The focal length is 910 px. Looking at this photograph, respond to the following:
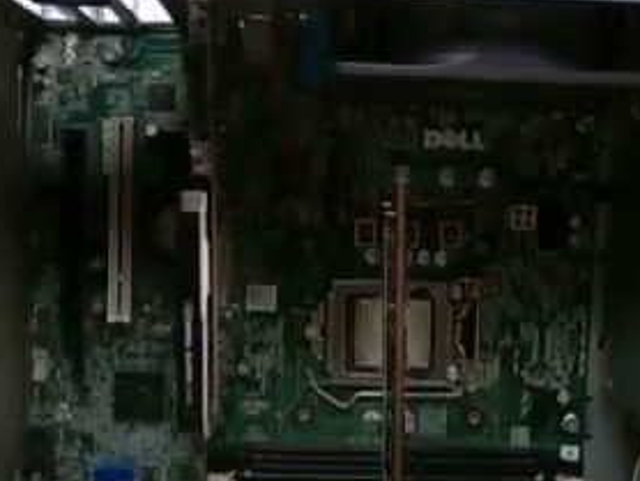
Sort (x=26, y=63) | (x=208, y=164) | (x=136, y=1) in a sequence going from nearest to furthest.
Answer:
1. (x=208, y=164)
2. (x=136, y=1)
3. (x=26, y=63)

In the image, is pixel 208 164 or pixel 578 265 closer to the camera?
pixel 208 164

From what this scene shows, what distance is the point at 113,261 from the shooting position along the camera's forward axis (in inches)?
14.90

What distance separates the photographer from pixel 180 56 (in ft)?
1.281

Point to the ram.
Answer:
(399, 390)

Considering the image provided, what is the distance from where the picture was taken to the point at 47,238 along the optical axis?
390mm

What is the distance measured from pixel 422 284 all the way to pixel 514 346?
51 mm

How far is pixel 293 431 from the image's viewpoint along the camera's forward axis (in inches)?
15.76

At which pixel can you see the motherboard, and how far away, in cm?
(275, 321), 39.8 cm

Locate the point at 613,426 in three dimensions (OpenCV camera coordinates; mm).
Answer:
(134, 85, 414)

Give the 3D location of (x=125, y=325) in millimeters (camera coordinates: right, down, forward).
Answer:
(-84, 37, 394)

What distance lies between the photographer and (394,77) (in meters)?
0.252

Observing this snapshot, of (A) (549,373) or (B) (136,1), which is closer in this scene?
(B) (136,1)

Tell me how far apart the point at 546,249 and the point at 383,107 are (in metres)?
0.095

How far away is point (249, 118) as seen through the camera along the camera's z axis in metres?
0.392

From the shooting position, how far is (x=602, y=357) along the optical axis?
0.410m

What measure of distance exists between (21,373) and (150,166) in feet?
0.342

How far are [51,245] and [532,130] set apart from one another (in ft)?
0.701

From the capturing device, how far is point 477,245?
39.8cm
